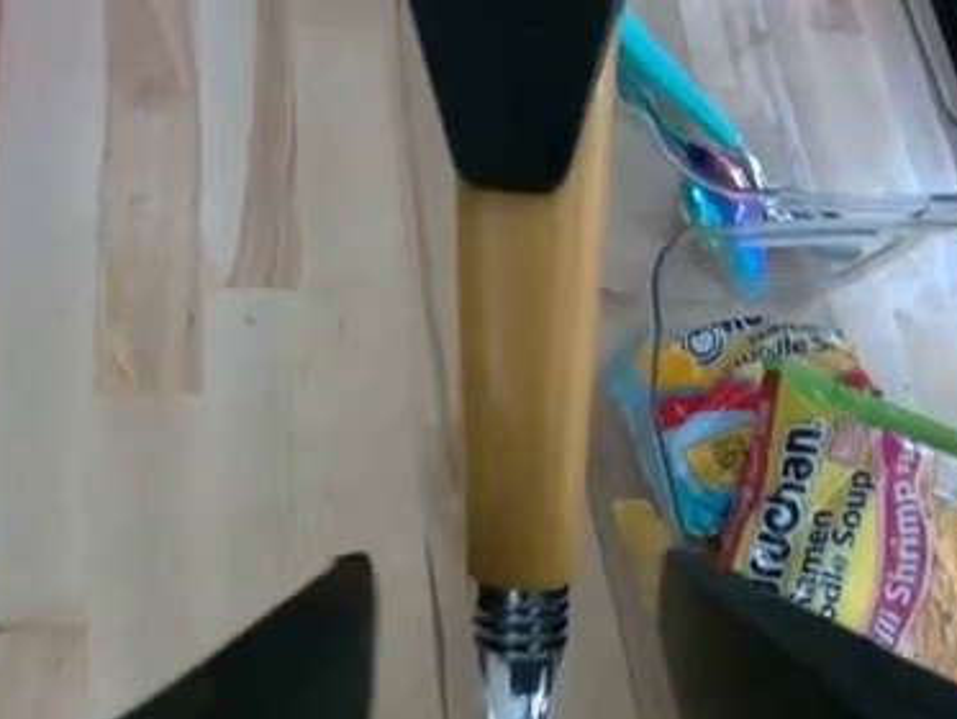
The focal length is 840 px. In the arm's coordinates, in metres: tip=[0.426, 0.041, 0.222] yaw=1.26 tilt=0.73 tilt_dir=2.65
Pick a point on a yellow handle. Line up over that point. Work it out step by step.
Yellow handle: pixel (527, 234)
Where the gripper would land: (538, 598)
Gap right in the picture ≈ -0.009 m
Gap up in the picture ≈ 0.032 m
Picture right, in the arm's axes = (cos(yaw), sin(yaw)) = (cos(1.26), sin(1.26)) = (0.306, 0.952)
Picture up, in the arm's axes = (-sin(yaw), cos(yaw)) = (-0.952, 0.306)
Move = gap right · picture right + gap up · picture up = -0.009 · (0.306, 0.952) + 0.032 · (-0.952, 0.306) = (-0.033, 0.001) m
Target = tip + move = (0.426, 0.041) + (-0.033, 0.001) = (0.393, 0.042) m
Distance to move = √((-0.033)² + 0.001²) = 0.033 m
Lined up before the move (within 0.02 m)? 0.033 ≥ 0.02, so no
